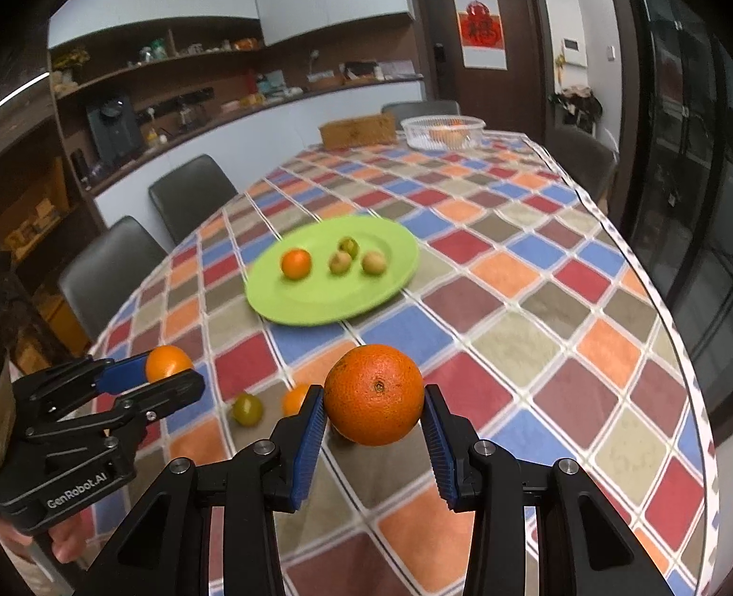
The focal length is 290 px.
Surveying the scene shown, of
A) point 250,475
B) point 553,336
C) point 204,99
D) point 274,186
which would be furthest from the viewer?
point 204,99

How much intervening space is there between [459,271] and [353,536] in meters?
0.289

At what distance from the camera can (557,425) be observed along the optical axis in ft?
0.578

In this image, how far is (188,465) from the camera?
0.199ft

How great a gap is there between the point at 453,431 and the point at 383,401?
0.028m

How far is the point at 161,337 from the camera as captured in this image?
0.341 m

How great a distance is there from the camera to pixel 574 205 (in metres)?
0.425

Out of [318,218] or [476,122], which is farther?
[476,122]

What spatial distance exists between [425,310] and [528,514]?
0.693ft

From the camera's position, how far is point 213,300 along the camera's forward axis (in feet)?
1.235

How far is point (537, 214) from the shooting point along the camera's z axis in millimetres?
409

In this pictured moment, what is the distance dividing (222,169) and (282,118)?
2.293 ft

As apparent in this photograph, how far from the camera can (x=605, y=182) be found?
406 millimetres

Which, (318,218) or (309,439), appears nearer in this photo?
(309,439)

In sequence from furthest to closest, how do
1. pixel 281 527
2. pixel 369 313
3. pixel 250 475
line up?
pixel 369 313, pixel 281 527, pixel 250 475

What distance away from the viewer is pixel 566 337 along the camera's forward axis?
0.769 ft

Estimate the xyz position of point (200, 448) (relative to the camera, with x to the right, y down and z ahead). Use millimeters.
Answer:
(-153, 134, 211)

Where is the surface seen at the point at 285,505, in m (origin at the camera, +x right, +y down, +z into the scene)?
(-0.021, 0.052, 0.059)

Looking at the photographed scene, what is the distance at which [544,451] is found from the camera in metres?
0.164

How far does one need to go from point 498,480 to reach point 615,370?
0.788 feet

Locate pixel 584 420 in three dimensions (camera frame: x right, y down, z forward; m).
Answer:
(0.174, 0.095, 0.171)

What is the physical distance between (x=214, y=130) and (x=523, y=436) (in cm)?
158.8
